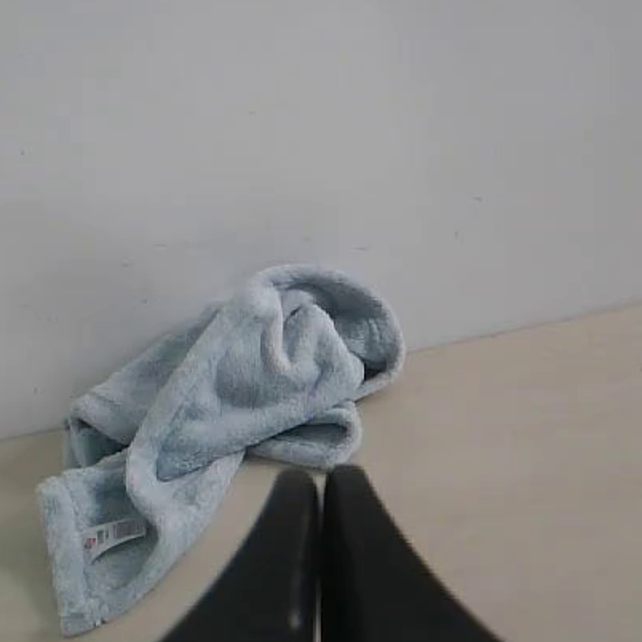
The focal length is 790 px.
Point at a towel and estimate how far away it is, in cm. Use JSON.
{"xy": [224, 403], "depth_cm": 61.2}
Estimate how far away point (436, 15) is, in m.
0.585
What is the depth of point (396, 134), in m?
0.629
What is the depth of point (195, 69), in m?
0.625
